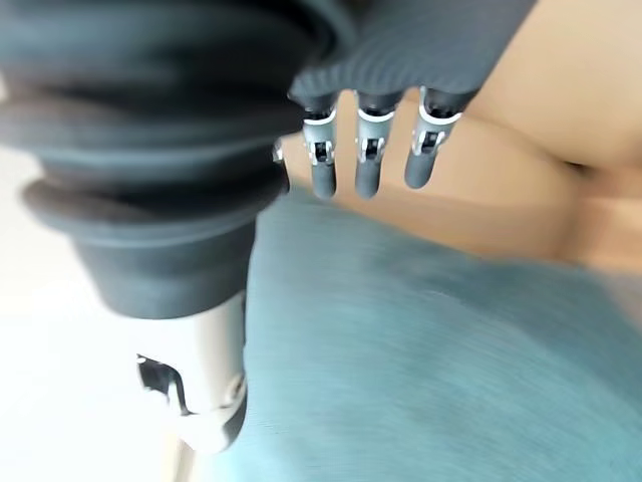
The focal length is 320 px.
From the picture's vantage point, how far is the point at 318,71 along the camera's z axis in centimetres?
6.9

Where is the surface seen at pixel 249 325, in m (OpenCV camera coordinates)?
(-0.043, 0.054, 0.242)

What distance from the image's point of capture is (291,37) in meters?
0.05

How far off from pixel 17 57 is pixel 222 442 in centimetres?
9.8

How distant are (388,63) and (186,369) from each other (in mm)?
82

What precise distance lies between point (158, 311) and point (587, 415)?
0.24 m

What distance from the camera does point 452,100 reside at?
4.00 inches

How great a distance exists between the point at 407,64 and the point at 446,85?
0.01 metres

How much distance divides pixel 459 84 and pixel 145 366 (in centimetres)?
10.1

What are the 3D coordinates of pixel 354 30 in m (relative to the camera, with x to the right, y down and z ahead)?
(0.008, -0.038, 0.054)

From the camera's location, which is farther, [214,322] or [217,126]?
[214,322]

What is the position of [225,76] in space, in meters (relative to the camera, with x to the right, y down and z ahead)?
(-0.011, -0.026, 0.046)

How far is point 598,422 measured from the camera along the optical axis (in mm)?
176

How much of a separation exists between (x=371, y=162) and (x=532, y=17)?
0.19m

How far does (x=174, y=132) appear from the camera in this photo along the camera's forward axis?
4.2 centimetres

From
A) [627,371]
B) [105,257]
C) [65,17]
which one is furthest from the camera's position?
[627,371]

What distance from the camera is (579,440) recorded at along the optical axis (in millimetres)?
177

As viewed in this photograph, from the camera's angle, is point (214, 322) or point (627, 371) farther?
point (627, 371)

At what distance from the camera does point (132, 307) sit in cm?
6.5

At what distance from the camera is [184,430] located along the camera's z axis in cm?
8.7

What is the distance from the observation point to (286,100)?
5.9 cm

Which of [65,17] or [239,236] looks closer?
[65,17]

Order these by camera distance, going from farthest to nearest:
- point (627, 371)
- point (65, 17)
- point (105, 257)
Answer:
1. point (627, 371)
2. point (105, 257)
3. point (65, 17)
